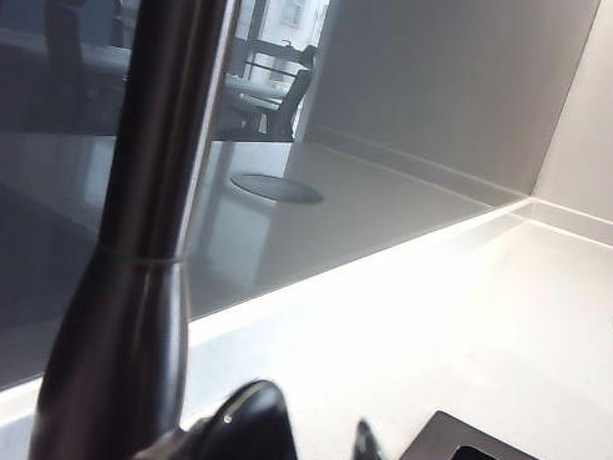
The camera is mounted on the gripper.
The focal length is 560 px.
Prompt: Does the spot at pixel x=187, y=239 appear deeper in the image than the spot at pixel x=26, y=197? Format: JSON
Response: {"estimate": false}

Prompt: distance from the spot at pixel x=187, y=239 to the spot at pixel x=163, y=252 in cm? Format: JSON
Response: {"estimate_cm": 0.9}

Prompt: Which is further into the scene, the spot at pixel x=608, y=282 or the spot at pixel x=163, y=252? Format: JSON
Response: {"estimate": "spot at pixel x=608, y=282"}

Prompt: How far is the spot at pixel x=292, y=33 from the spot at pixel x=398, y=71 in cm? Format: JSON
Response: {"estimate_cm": 16.8}

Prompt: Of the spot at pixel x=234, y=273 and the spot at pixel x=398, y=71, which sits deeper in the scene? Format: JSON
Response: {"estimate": "spot at pixel x=398, y=71"}

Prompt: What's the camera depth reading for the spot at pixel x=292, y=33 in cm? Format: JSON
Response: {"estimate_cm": 33.7}

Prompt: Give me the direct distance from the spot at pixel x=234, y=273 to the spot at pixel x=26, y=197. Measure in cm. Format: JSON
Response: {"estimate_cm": 16.4}

